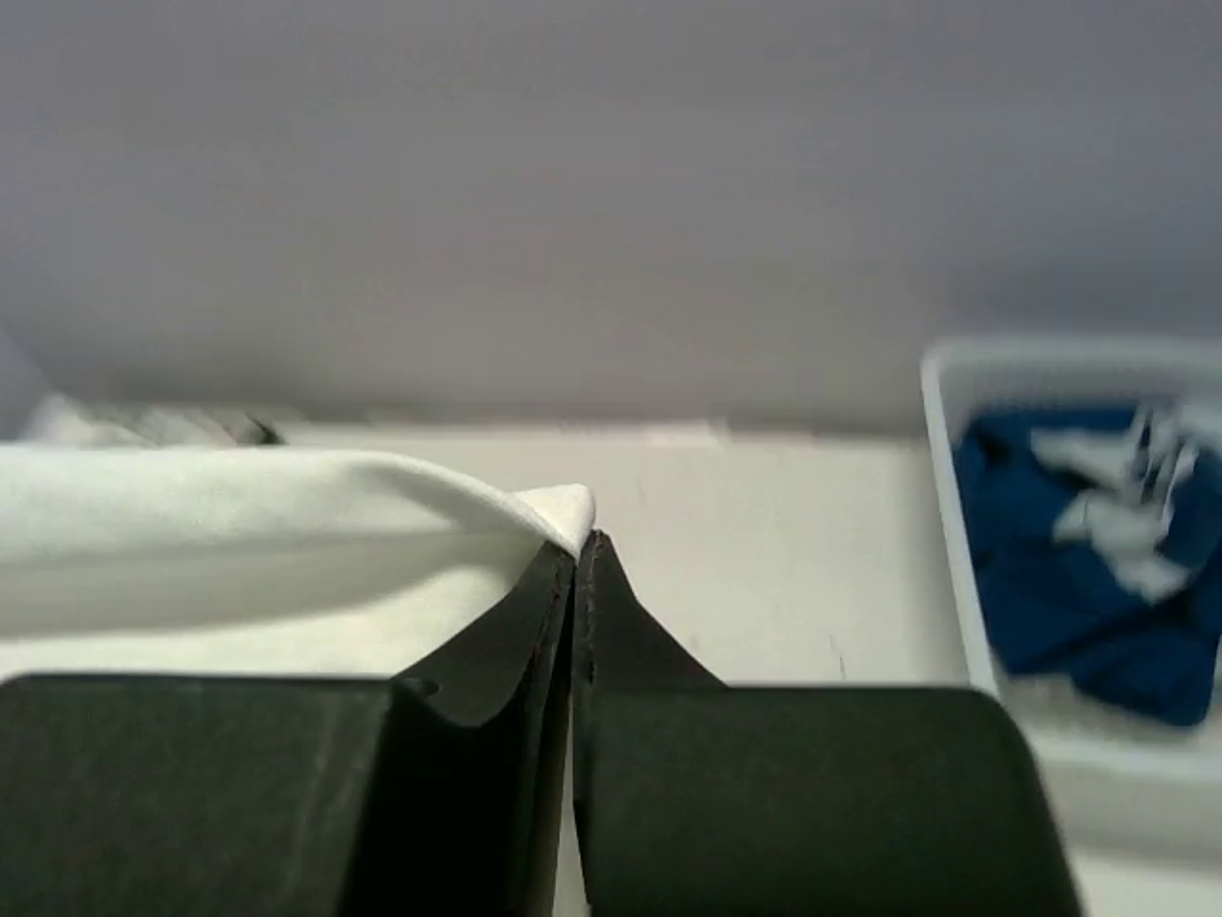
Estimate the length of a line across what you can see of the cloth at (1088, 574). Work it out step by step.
Physical size ≈ 19.4 cm
Edge pixels: (1088, 409), (1088, 694)
Size in pixels = 694 − 409 = 285 px
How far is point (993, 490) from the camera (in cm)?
49.8
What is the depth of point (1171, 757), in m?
0.38
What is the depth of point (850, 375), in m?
0.68
